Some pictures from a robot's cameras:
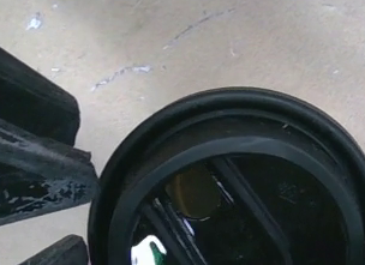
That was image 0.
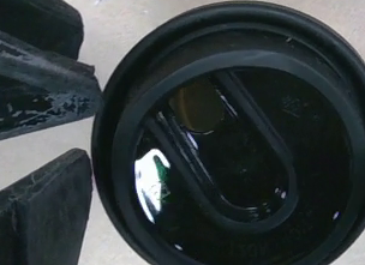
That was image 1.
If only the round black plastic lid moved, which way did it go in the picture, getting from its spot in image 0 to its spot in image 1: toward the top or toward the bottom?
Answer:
toward the top
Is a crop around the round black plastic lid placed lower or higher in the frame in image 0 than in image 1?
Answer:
lower
